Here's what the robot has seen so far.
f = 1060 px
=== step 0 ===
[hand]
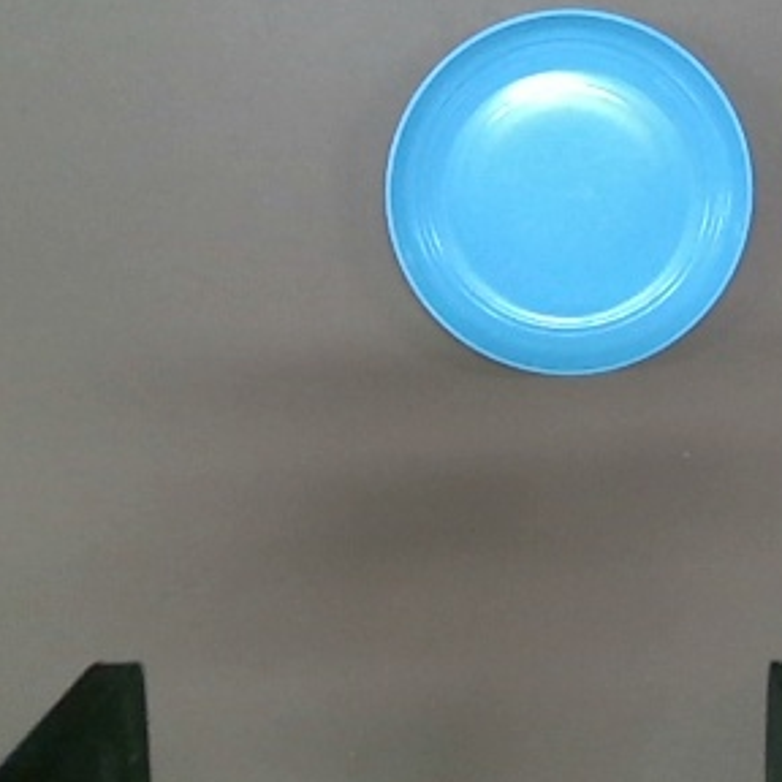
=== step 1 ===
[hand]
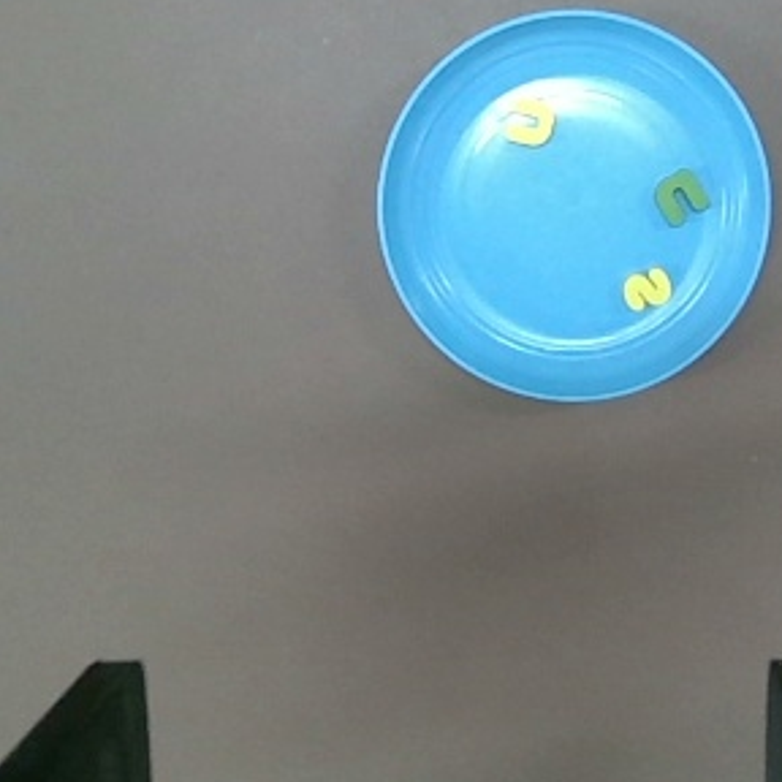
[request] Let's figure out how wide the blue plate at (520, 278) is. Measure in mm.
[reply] It measures about 199 mm.
